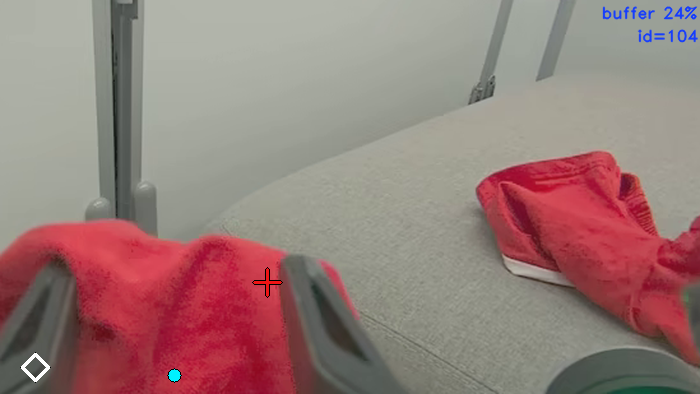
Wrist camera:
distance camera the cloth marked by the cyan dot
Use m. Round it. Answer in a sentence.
The distance from the camera to the cloth marked by the cyan dot is 0.11m.
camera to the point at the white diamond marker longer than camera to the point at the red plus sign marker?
no
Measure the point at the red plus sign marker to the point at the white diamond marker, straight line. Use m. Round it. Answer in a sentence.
Taking depth into account, the point at the red plus sign marker and the point at the white diamond marker are 0.05m apart.
